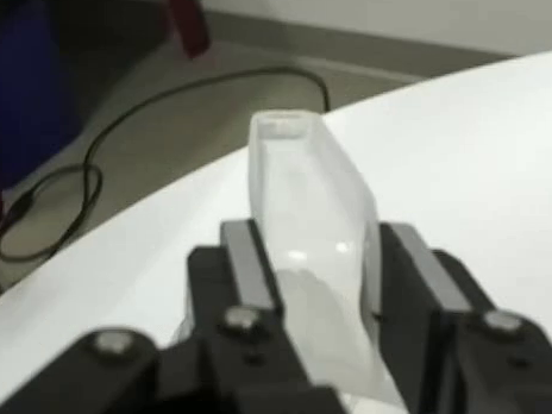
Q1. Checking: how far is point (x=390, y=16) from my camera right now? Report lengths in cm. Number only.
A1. 178

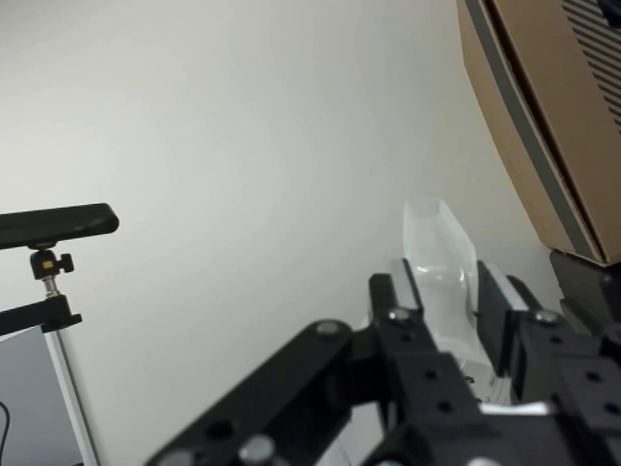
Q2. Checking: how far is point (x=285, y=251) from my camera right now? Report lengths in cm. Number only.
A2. 120

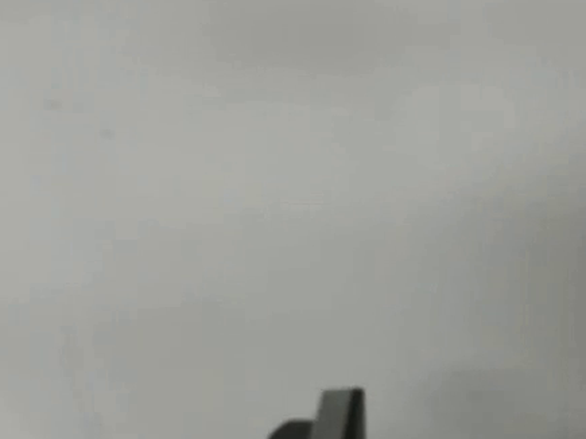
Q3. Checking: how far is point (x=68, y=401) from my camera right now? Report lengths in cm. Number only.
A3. 24

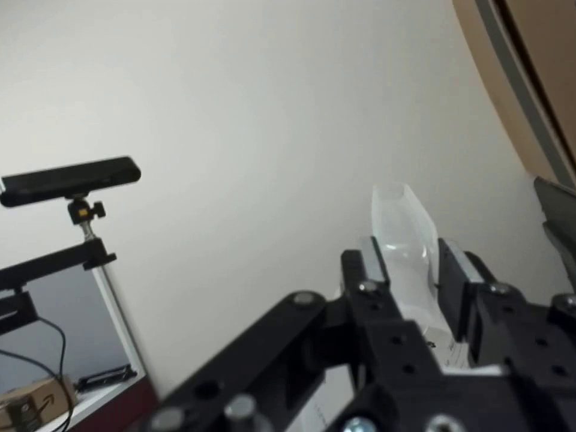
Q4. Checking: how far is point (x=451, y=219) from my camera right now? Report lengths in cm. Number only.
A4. 107

